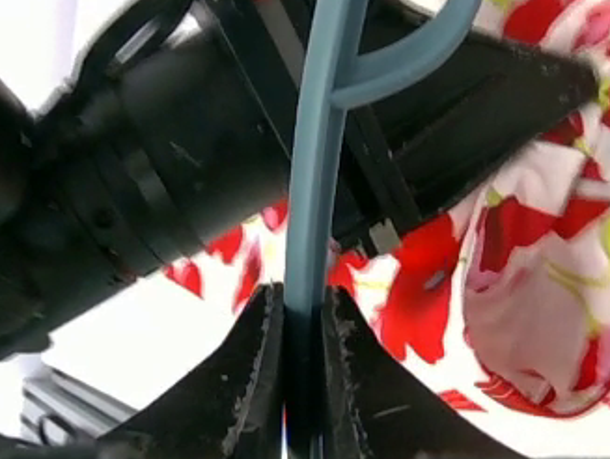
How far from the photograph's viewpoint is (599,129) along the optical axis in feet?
0.77

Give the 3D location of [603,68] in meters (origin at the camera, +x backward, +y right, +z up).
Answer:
(-0.238, 0.099, 0.053)

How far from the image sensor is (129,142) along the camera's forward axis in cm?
18.8

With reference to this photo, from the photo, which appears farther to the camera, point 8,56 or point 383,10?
point 8,56

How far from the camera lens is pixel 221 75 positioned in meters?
0.19

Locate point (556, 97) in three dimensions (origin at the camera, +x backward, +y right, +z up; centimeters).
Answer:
(-22.2, 7.8, 4.1)

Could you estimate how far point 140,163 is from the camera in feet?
0.62

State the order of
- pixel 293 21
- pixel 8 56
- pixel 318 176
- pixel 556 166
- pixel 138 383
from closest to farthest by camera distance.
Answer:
pixel 318 176
pixel 293 21
pixel 556 166
pixel 138 383
pixel 8 56

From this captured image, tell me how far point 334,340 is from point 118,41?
0.415 feet

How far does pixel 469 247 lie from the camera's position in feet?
0.88

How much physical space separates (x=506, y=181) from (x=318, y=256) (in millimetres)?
147

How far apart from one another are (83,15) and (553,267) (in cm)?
75.7

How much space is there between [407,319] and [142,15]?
16.2 centimetres

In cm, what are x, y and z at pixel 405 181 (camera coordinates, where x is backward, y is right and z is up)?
(-20.8, 3.0, 1.4)

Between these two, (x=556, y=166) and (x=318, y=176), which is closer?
(x=318, y=176)

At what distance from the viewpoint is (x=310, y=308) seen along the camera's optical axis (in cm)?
12.0

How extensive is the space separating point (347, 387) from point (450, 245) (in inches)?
7.67

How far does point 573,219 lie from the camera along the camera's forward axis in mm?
238

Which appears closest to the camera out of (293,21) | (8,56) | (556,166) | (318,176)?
(318,176)

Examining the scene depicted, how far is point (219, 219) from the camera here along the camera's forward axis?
0.20 metres

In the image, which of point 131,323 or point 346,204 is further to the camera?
point 131,323

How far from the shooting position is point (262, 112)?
188mm

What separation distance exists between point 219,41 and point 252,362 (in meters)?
0.11
